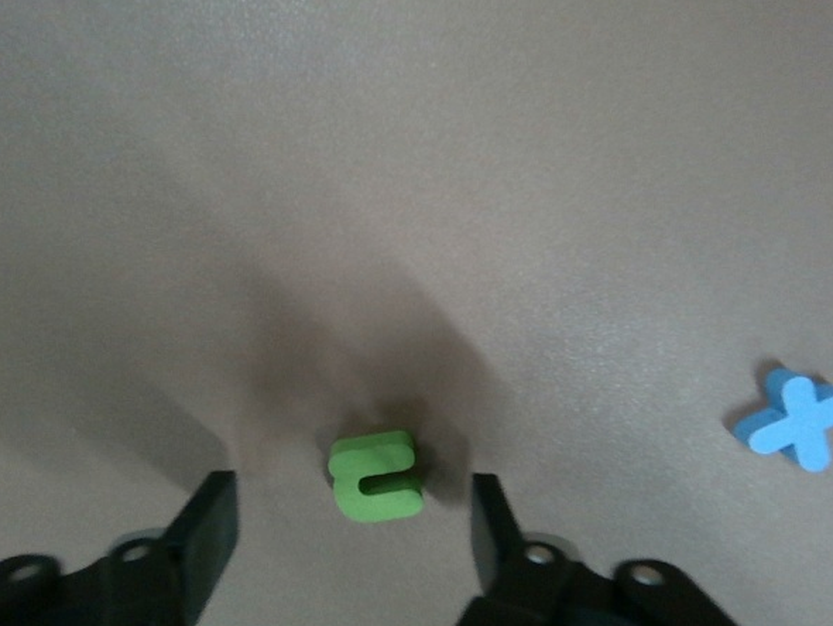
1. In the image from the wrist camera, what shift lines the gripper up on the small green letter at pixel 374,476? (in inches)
right: 0.3 inches, up: 0.5 inches
